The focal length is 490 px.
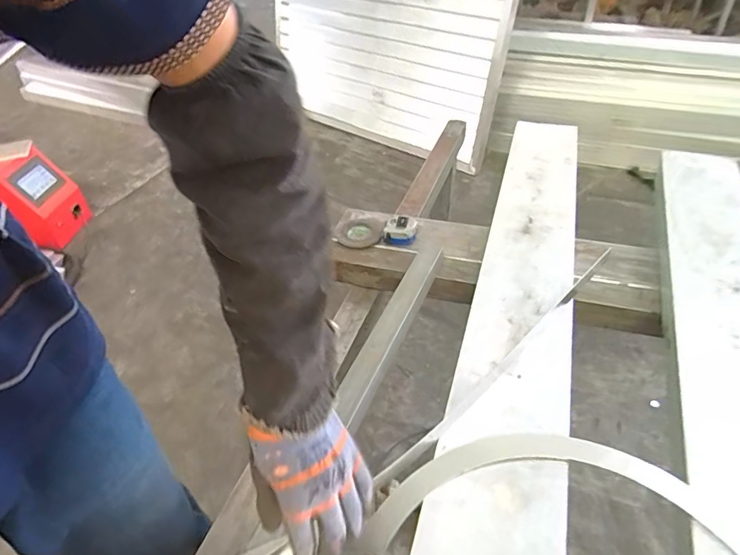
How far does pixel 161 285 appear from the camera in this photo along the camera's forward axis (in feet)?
6.210

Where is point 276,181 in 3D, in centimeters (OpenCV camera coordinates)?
(-6.7, -6.8, 34.6)

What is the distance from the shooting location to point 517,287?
2.656 feet

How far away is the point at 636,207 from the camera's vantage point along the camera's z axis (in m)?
2.182

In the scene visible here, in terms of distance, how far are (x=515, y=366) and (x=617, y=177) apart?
1.996m

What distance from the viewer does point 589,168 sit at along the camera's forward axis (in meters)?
2.456

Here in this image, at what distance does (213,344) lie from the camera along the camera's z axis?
157.0 cm

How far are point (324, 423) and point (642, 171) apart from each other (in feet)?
8.228

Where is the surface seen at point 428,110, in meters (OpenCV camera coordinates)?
(0.310, -0.889, 2.584)

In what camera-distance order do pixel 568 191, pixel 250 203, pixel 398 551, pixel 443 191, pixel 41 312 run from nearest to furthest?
pixel 250 203 → pixel 41 312 → pixel 568 191 → pixel 398 551 → pixel 443 191

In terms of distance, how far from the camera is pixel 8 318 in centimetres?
40.4

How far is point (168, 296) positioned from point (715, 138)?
102.66 inches

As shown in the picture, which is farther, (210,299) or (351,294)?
(210,299)

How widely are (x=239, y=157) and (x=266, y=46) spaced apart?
0.260ft

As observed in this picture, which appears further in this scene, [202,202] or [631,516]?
[631,516]

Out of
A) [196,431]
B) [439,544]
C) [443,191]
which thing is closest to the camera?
[439,544]

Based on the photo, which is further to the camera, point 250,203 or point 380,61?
point 380,61

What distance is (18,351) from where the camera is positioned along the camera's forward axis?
402 mm

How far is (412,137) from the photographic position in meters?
2.706

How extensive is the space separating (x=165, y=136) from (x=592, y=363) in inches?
59.63

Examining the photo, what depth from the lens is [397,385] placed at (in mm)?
1474

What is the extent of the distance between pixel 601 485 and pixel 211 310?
1.294m

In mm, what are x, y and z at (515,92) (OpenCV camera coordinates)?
(767, -976, 2567)
